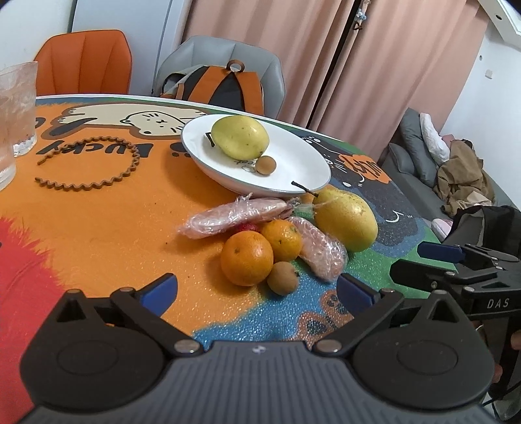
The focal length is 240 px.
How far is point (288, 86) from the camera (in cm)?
148.2
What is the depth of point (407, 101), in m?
1.626
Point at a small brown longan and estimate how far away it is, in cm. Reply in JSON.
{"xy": [266, 165], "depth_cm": 31.4}
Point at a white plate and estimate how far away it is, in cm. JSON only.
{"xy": [293, 163], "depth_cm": 36.6}
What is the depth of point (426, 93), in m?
1.596
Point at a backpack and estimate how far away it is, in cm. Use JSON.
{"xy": [225, 86], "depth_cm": 71.4}
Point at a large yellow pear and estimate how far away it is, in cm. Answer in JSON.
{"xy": [345, 220], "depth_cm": 23.0}
